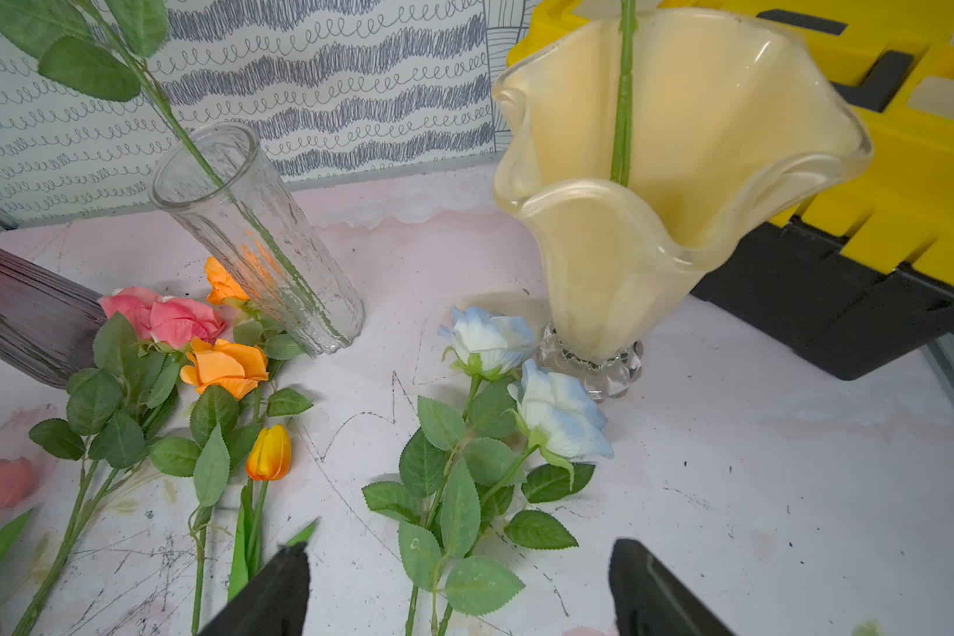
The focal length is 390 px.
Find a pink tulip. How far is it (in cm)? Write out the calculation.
Position in the image: (2, 482)
Edges: (0, 459), (4, 507)
Size in pixels = sqrt((4 - 0)^2 + (507 - 459)^2) = 48 px
Actual size: about 4.3 cm
Distance from the camera = focal length * actual size / size in pixels = 390 * 4.3 / 48 = 34.9 cm
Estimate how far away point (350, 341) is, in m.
0.405
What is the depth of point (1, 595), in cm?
35.1
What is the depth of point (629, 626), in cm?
8.3
